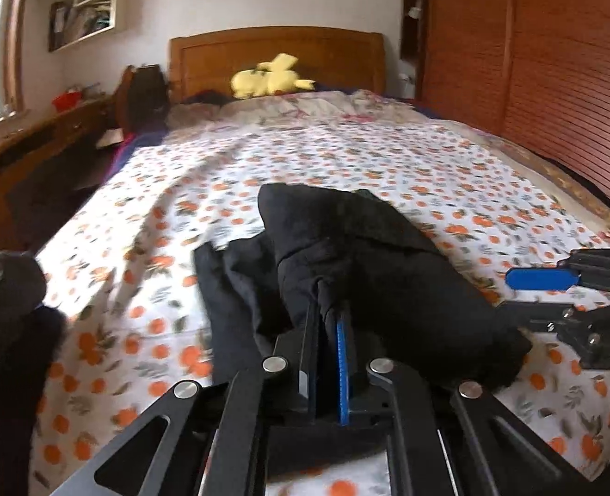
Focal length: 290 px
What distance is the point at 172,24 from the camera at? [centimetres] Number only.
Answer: 131.4
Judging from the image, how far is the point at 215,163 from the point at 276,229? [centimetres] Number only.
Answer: 58.5
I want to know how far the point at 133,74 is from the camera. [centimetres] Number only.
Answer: 84.9
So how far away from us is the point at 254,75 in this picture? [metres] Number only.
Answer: 1.439
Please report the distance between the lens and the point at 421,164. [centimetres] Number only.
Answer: 71.0
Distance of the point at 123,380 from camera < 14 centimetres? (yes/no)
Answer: No
